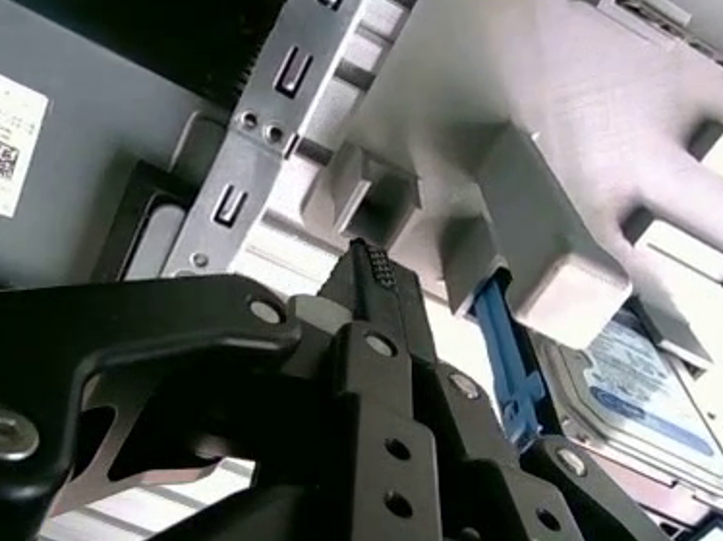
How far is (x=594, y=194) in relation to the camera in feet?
1.216

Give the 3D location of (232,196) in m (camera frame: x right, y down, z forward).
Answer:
(-0.033, -0.019, 0.195)

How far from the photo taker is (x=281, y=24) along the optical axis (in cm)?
17.7

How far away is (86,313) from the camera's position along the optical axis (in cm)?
9.3

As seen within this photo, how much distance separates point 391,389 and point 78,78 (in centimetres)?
13.2

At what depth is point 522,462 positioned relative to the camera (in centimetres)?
11.7

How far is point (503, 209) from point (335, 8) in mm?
155

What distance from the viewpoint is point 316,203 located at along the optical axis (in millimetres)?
376

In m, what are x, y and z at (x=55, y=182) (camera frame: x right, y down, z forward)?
(-0.083, -0.024, 0.206)

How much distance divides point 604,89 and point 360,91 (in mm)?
107

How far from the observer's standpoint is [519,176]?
317 mm

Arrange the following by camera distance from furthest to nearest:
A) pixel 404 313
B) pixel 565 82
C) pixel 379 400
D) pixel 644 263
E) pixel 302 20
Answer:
pixel 644 263 → pixel 565 82 → pixel 302 20 → pixel 404 313 → pixel 379 400

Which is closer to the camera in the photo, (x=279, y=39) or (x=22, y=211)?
(x=279, y=39)

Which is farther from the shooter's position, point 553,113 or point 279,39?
point 553,113

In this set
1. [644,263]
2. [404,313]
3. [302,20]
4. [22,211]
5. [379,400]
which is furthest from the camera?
[644,263]

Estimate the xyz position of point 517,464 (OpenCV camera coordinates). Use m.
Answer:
(0.022, 0.028, 0.110)

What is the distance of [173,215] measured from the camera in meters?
0.199

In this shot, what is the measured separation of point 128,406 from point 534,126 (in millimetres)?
295

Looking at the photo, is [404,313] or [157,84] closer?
[404,313]

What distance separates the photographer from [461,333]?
413 millimetres

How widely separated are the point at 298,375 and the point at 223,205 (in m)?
0.094

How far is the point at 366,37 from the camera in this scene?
34.5 cm

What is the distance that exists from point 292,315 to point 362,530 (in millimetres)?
48
